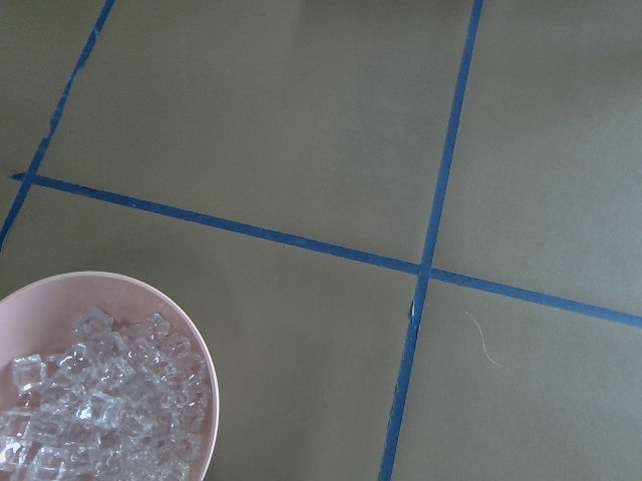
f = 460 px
If you measured from the camera, would the spot at <25, 370> or the spot at <253, 61> be closer?
[A] the spot at <25, 370>
[B] the spot at <253, 61>
[A]
If you measured from the camera, would the spot at <505, 22> or the spot at <298, 367> be closer?
[A] the spot at <505, 22>
[B] the spot at <298, 367>
[B]
How far into the scene is the spot at <611, 109>, counting from the camera?
[A] 1053 millimetres
[B] 5068 millimetres
[C] 2310 millimetres
[D] 480 millimetres
[D]
Kindly provide the distance between the spot at <298, 367> and the spot at <611, 109>.
[A] 834 millimetres
[B] 412 millimetres
[B]
